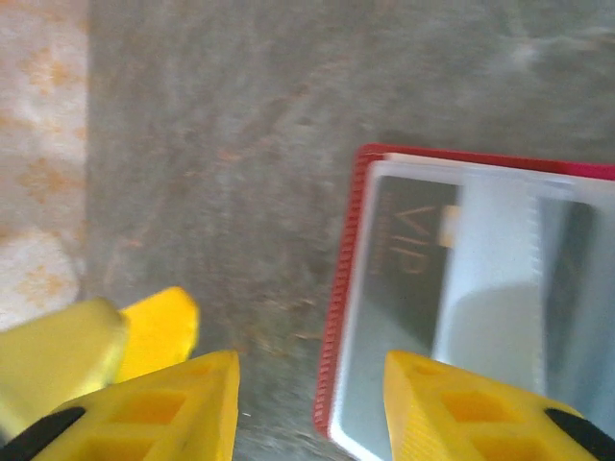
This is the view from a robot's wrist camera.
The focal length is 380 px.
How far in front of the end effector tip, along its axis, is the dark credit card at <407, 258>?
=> 2.5 cm
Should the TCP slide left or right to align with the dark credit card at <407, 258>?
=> Right
